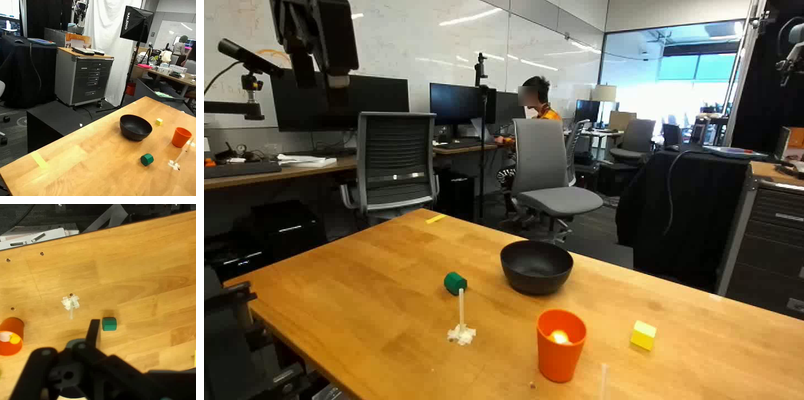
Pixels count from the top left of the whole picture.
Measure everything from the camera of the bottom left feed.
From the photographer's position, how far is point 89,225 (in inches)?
46.37

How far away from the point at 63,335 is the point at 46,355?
527mm

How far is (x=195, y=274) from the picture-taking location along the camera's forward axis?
23.24 inches

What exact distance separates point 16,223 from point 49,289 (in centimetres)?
77.1

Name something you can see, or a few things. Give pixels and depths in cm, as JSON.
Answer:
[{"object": "upright cup", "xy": [12, 326], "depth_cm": 52.3}]

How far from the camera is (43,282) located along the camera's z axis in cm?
54.0

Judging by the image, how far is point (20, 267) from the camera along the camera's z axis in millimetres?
516

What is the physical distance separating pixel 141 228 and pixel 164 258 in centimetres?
11.2

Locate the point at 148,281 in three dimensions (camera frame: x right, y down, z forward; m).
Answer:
(0.149, -0.060, 0.580)

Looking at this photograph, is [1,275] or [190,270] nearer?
[1,275]

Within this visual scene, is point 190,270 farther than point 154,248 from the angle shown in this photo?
Yes

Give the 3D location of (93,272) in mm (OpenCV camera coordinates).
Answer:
(-12, -80, 545)

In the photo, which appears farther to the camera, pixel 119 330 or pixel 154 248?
pixel 119 330

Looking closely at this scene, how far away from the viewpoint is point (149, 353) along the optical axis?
0.702 meters

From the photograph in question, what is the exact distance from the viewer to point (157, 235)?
0.524m

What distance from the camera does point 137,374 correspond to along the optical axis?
0.084m

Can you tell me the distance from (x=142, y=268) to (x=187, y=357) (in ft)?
1.377

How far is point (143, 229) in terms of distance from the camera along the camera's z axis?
1.678ft
